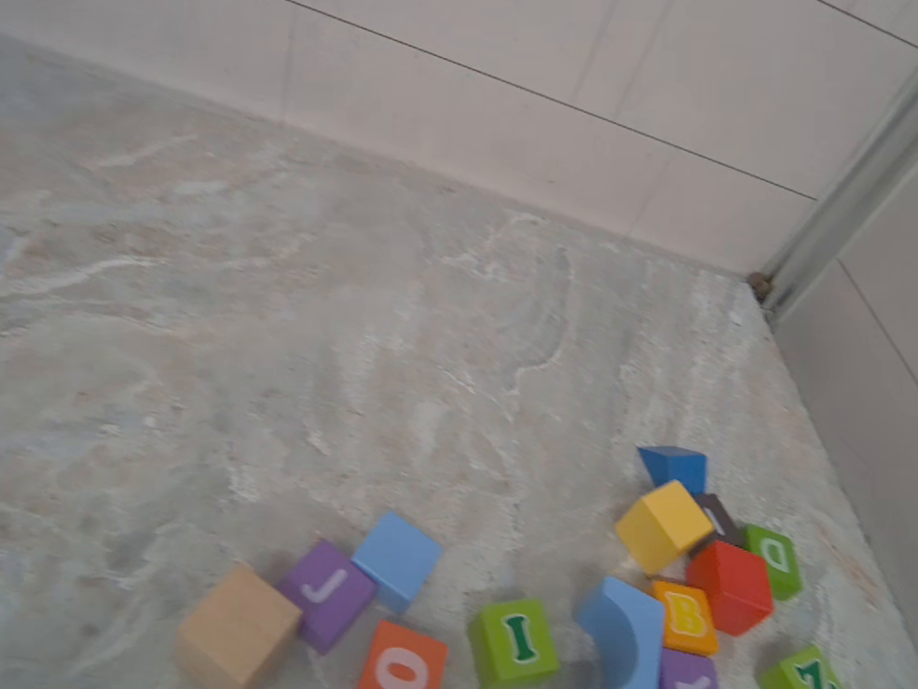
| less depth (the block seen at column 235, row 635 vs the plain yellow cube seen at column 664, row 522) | the block |
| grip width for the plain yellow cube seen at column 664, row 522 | 0.042 m |
